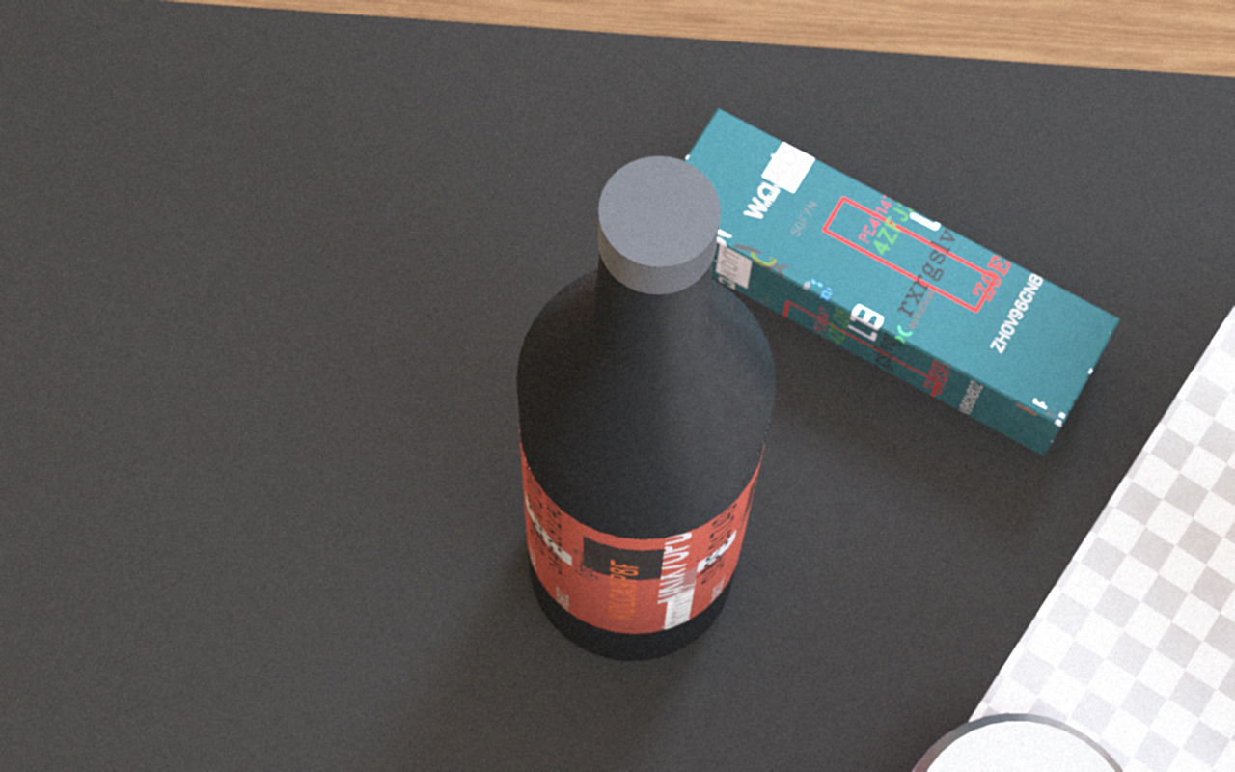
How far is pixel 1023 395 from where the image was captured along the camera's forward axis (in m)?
0.831

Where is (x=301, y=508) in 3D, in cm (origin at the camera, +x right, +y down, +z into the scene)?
(-11.7, 4.5, 84.6)

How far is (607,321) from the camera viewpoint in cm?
60.2

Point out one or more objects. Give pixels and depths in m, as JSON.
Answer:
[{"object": "box", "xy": [897, 286], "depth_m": 0.845}]

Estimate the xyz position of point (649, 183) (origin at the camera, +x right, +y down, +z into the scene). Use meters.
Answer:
(0.008, -0.050, 0.563)

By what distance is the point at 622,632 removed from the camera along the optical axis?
31.11 inches

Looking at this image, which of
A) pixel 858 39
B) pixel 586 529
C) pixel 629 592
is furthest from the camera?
pixel 858 39

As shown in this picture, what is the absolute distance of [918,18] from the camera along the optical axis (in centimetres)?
183.6

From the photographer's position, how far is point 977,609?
2.746 feet

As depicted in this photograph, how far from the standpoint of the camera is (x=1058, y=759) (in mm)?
781

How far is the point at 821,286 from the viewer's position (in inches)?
33.26

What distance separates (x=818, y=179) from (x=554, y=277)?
0.109 meters

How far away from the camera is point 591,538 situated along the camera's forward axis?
2.289ft

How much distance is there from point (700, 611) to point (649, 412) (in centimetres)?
18.2

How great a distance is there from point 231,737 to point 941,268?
0.311 metres

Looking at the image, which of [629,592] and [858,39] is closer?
[629,592]

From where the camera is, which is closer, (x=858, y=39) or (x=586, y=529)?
(x=586, y=529)

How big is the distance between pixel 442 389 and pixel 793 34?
3.368 feet
